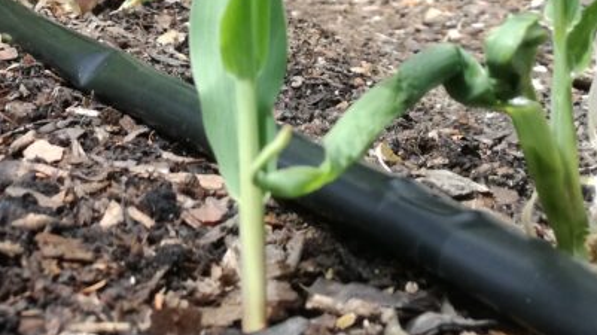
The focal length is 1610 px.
How far does the plant stem at x=250, y=213 lie from the point of view of this shot?
1. 0.22 metres
2. 0.11 metres
3. 0.42 metres
4. 0.06 metres
Answer: 3.
